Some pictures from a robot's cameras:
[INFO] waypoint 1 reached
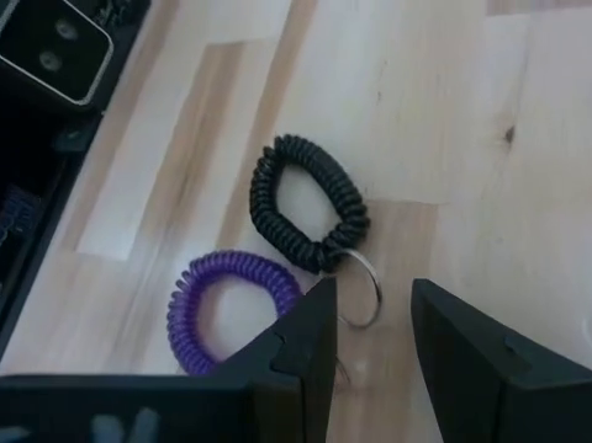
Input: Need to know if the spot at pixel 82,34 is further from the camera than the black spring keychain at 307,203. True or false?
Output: True.
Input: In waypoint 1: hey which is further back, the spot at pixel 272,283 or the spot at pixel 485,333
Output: The spot at pixel 272,283.
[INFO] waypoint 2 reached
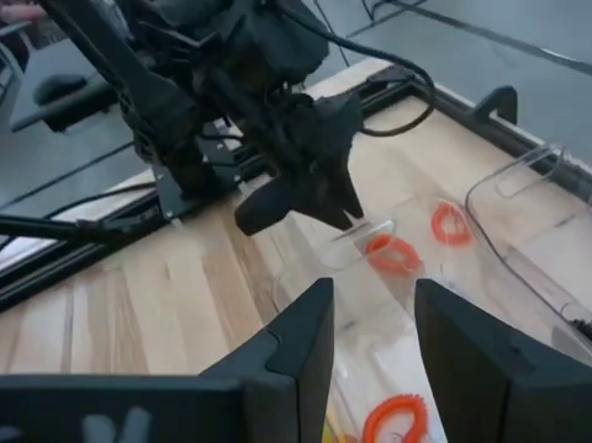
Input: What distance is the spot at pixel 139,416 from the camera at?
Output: ~38 mm.
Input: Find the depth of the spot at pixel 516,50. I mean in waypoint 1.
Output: ~128 mm.
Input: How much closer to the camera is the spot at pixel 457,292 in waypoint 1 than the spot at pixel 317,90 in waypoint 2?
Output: 606 mm.
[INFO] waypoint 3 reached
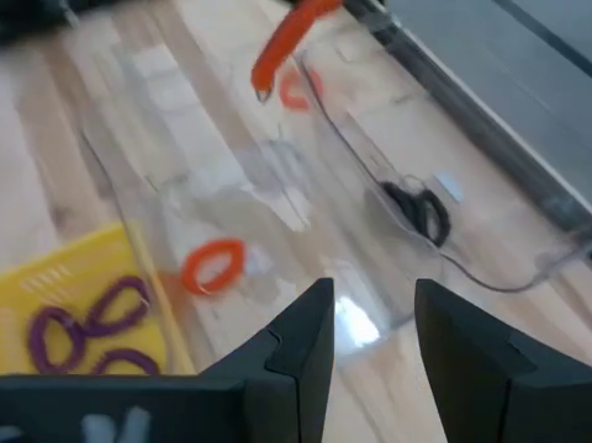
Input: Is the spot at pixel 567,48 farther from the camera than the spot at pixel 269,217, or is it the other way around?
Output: The spot at pixel 567,48.
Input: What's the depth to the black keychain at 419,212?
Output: ~351 mm.
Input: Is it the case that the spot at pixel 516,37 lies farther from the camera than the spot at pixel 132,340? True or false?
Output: True.
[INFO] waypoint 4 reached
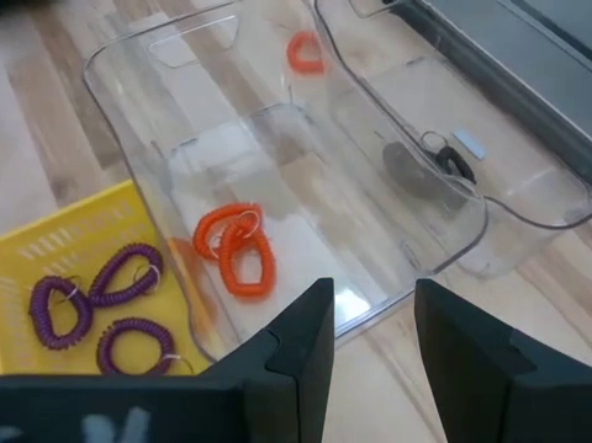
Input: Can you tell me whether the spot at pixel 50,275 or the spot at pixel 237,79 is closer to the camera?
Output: The spot at pixel 50,275.
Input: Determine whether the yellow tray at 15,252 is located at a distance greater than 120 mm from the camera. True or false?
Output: True.
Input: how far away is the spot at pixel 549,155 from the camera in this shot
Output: ~341 mm.
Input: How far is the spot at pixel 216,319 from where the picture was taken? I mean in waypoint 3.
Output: ~333 mm.
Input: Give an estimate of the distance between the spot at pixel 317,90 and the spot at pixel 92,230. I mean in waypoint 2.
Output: ~426 mm.
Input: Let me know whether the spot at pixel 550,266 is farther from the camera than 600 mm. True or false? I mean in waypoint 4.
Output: False.
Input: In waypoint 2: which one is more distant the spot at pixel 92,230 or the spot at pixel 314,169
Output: The spot at pixel 92,230.
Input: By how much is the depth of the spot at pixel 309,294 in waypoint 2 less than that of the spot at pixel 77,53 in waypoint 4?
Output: 358 mm.
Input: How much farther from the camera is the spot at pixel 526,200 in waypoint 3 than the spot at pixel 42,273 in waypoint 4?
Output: 55 mm.
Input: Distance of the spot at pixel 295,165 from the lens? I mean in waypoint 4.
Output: ~361 mm.
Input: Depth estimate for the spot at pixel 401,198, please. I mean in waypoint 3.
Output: ~366 mm.
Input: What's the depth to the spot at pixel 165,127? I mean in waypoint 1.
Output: ~194 mm.
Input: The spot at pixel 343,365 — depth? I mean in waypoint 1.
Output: ~119 mm.
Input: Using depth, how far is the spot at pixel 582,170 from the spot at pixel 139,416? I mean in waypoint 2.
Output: ~481 mm.
